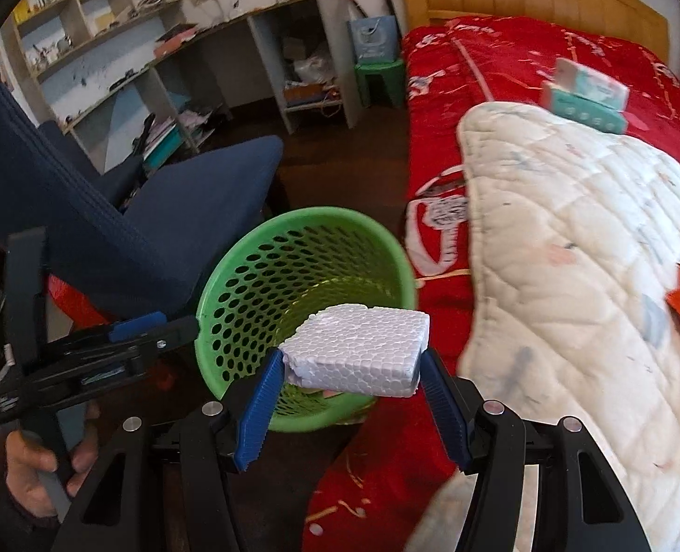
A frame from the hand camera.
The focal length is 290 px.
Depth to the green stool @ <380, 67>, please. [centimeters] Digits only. 120.9
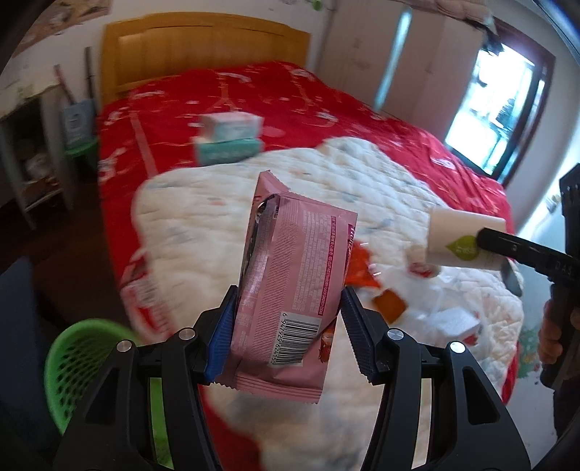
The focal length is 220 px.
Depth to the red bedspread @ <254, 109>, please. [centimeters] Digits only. 87.6
